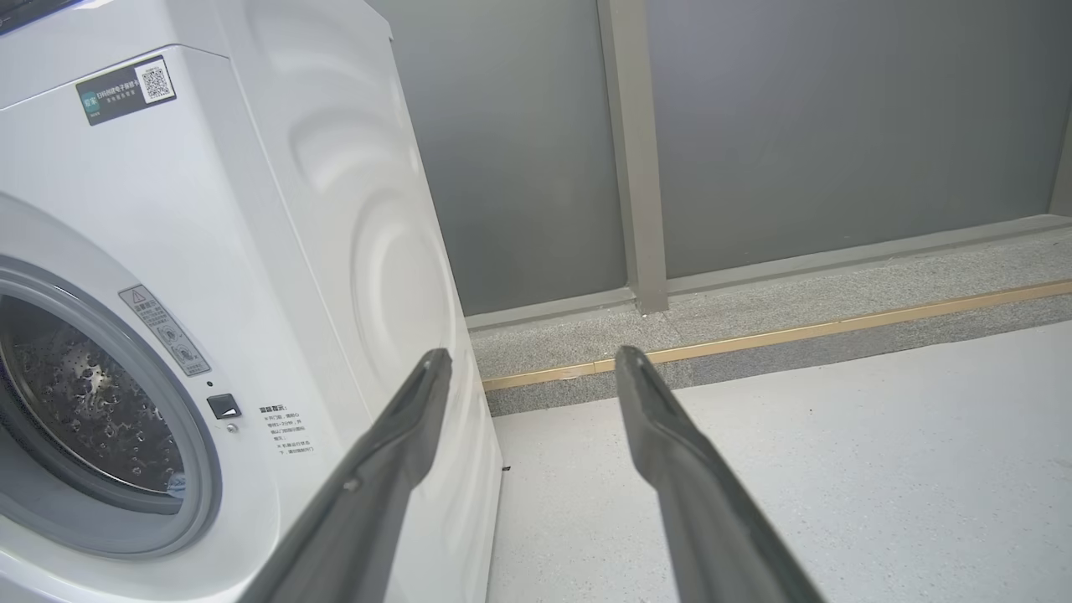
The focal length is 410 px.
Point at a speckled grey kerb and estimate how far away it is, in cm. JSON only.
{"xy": [796, 296], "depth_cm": 119.7}
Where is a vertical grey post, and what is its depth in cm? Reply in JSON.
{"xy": [632, 168], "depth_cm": 114.5}
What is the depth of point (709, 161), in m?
1.248
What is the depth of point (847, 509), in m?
0.706
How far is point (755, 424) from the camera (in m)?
0.941
